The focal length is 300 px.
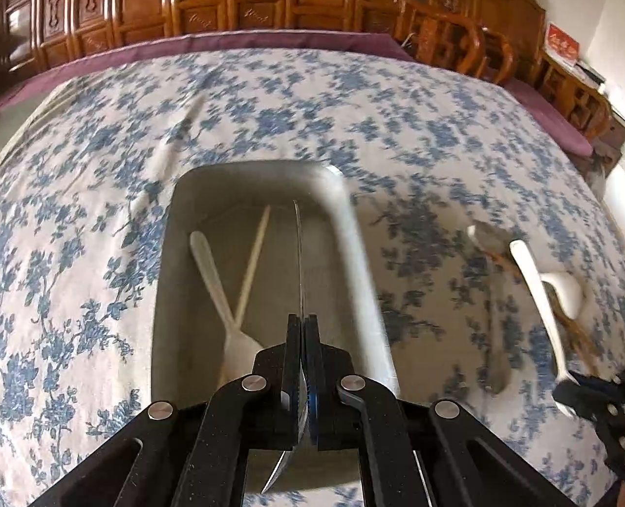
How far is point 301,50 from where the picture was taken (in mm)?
484

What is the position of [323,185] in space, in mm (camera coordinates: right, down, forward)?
(8, -52, 227)

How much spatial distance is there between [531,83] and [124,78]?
1692 millimetres

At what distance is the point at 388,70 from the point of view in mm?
475

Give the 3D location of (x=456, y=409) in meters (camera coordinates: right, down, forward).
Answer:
(0.038, 0.041, 0.065)

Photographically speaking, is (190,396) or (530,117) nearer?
(190,396)

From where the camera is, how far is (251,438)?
65 millimetres

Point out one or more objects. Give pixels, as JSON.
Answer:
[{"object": "red card", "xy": [562, 45]}]

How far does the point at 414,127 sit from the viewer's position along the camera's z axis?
1.201 ft

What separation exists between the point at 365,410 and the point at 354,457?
124mm

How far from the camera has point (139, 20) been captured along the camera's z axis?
0.76 m

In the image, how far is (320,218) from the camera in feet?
0.83

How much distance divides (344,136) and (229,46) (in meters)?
0.72

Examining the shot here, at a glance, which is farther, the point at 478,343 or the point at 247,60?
the point at 247,60

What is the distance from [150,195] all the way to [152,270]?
8.3 cm

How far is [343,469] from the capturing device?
0.492 feet

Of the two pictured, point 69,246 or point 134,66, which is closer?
point 69,246

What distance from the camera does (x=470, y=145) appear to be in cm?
36.5
